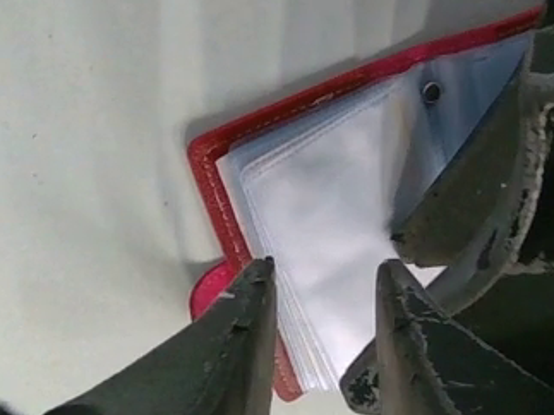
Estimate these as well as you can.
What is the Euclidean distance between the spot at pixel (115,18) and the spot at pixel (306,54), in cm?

Close to 5.5 cm.

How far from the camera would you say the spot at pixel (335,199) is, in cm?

The spot at pixel (335,199) sits about 22.8 cm away.

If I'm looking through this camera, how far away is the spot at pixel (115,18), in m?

About 0.189 m from the camera.

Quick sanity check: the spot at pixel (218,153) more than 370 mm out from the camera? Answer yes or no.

no

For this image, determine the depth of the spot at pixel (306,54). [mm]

213 mm from the camera.

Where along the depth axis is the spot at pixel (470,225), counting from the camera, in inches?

Estimated at 8.9 in.

